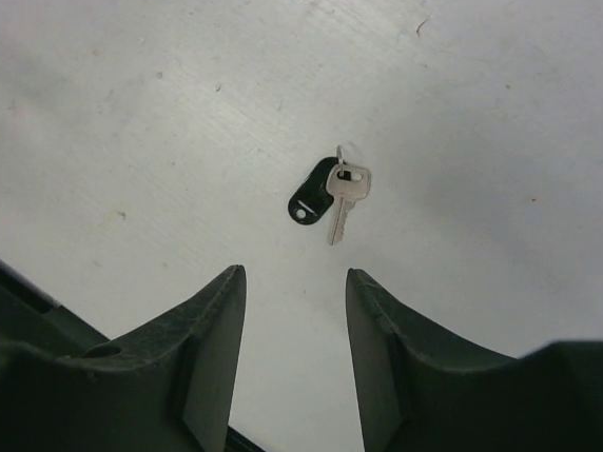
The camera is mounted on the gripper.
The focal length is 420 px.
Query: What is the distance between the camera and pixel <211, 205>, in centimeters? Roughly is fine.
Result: In camera coordinates, pixel <211, 205> has a depth of 27 cm.
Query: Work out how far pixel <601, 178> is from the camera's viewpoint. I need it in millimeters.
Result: Pixel <601, 178> sits 218 mm from the camera.
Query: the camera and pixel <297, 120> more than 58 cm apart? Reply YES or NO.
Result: NO
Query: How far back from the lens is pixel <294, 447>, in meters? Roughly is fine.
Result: Along the camera's viewing axis, pixel <294, 447> is 0.34 m out.
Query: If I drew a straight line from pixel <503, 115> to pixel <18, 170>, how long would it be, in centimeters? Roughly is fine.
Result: The straight-line distance between pixel <503, 115> and pixel <18, 170> is 32 cm.
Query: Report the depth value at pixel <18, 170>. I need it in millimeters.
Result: Pixel <18, 170> sits 297 mm from the camera.
